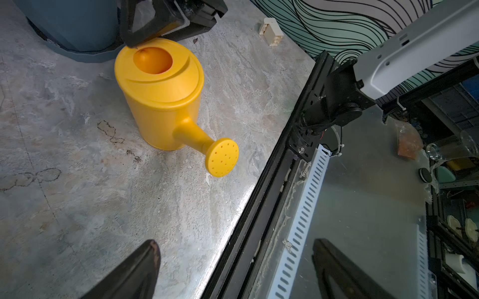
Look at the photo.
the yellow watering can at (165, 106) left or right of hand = left
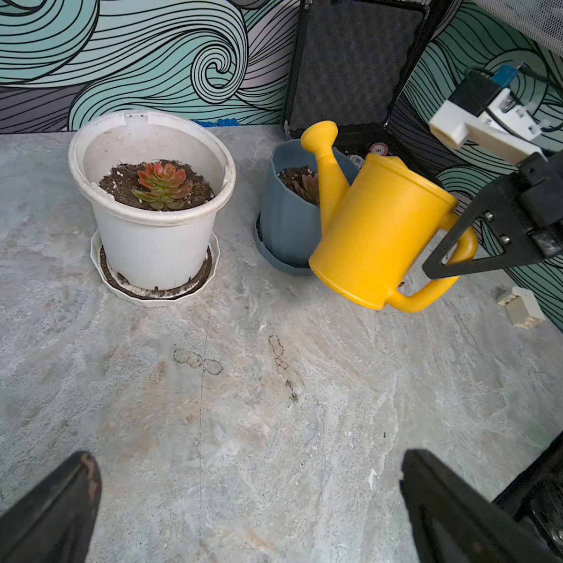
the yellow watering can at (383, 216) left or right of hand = right
